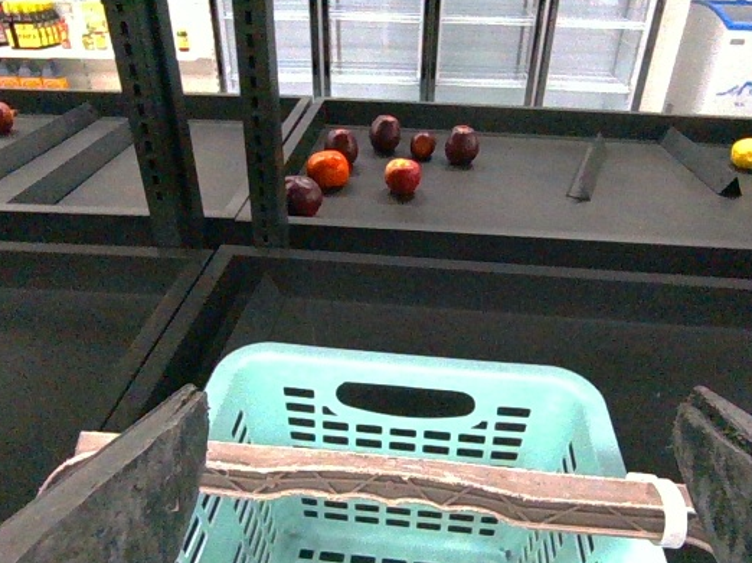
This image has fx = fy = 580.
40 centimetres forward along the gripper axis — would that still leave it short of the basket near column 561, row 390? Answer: No
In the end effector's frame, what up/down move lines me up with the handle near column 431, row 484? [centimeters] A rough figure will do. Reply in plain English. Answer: You'd move 10 centimetres down.
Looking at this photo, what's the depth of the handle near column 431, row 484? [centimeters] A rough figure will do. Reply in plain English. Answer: Approximately 21 centimetres.
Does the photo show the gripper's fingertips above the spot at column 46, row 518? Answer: Yes.
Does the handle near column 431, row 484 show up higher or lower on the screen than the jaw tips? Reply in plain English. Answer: In the picture, the handle near column 431, row 484 appears lower than the jaw tips.
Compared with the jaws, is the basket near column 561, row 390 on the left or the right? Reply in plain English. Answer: Hmm, right.
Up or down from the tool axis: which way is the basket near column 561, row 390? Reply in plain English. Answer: Shift down.
